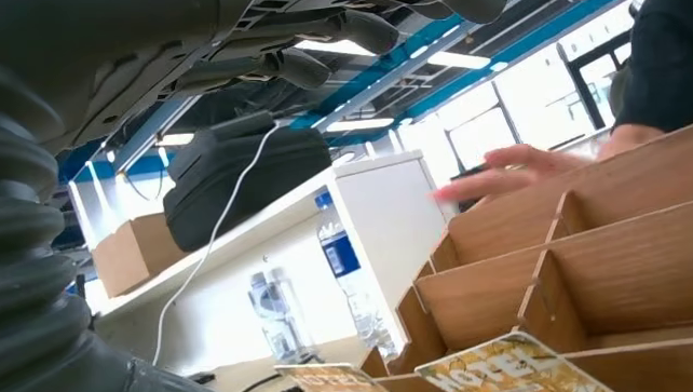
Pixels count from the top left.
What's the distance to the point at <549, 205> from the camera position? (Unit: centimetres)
Depth: 26.5 centimetres.
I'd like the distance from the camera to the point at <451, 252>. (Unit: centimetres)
Somewhere near 31.2 centimetres.
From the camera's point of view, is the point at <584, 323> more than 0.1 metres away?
yes
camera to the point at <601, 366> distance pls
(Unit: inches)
It's 5.8 inches away.
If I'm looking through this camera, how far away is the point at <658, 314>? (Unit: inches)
I'd estimate 7.6 inches.
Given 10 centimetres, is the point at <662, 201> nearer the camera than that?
no
